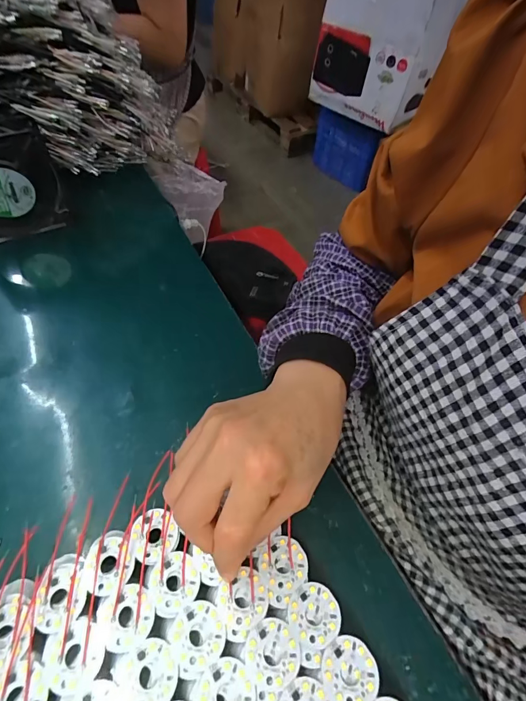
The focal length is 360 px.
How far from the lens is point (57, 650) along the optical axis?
0.698 feet

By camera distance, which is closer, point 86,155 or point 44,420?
point 44,420

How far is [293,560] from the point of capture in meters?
0.245

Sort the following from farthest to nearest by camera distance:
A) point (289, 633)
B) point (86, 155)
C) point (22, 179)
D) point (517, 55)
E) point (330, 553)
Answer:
point (86, 155) > point (22, 179) > point (330, 553) > point (289, 633) > point (517, 55)

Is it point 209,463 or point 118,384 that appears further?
point 118,384

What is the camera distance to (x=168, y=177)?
69.5cm

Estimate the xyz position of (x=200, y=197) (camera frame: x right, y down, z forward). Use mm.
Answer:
(-144, -351, 797)

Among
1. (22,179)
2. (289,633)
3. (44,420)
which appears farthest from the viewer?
(22,179)

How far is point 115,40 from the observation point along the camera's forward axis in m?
0.447

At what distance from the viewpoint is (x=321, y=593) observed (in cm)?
23.5

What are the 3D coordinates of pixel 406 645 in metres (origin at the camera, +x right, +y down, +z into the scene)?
(0.089, 0.183, 0.239)

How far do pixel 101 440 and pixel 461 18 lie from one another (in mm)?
372

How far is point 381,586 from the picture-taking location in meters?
0.257

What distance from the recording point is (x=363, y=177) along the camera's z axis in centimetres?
169.1

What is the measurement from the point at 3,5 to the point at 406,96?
1362 mm

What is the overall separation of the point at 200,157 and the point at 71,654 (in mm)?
1110

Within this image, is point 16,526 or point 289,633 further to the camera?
point 16,526

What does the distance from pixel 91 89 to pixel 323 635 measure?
597 millimetres

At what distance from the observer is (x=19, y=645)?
0.213 m

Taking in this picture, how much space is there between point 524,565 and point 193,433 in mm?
201

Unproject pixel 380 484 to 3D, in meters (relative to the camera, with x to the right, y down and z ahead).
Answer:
(0.103, 0.117, 0.328)

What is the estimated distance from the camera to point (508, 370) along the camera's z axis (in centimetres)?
18.9

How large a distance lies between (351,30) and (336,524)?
1700 millimetres
